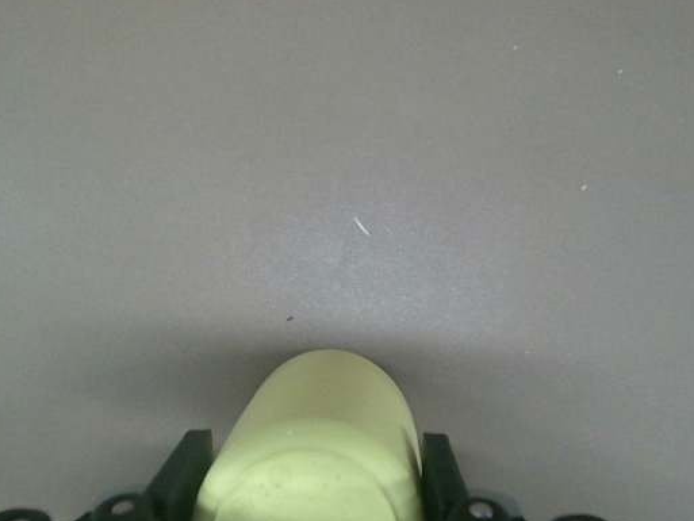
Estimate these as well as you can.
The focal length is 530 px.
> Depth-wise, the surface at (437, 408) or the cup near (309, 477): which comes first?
cup near (309, 477)
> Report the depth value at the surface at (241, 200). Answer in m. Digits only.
0.216
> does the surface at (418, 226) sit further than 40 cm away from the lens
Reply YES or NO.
NO.
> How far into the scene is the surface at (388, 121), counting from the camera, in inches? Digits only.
8.6
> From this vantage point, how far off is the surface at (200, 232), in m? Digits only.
0.214
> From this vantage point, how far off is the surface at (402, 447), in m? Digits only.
0.139
